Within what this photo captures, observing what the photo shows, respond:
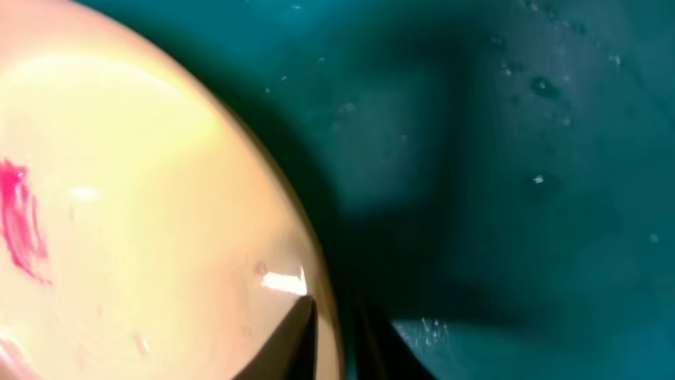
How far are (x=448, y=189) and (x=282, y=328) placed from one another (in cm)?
5.2

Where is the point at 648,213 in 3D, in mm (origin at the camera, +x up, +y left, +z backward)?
(-6, -71, -76)

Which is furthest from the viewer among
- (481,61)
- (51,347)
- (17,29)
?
(51,347)

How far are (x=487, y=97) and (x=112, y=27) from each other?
0.343ft

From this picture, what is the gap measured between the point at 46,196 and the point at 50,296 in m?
0.040

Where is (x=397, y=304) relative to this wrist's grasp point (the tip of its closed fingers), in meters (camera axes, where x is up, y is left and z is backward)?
(0.002, -0.018, -0.003)

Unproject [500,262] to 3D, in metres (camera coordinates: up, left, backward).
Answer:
(-0.019, -0.043, -0.088)

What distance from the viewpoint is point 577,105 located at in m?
0.075

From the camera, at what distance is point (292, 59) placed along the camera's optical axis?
91 millimetres

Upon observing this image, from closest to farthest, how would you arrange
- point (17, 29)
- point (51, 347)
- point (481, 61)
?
point (481, 61), point (17, 29), point (51, 347)

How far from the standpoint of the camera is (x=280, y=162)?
0.093 metres

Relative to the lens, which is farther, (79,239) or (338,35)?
(79,239)

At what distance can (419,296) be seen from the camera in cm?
9.6

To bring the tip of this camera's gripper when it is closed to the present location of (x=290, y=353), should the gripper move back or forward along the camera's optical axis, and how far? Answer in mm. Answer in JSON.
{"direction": "back", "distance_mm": 32}

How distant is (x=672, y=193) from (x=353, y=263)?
75 millimetres

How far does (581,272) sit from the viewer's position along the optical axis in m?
0.083

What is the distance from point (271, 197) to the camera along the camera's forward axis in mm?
93

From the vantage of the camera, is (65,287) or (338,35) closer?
(338,35)

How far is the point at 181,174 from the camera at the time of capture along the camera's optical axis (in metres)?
0.099

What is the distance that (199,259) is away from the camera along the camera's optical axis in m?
0.104

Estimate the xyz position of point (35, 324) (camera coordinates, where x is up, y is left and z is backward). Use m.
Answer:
(-0.054, 0.119, -0.134)

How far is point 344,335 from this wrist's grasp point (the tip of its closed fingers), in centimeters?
0.8

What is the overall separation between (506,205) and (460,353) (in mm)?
45

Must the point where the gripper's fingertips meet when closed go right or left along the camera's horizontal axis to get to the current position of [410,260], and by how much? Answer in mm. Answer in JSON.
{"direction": "right", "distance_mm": 21}

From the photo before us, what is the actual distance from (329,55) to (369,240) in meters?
0.050

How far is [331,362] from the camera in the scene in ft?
0.326

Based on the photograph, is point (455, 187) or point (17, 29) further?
point (17, 29)
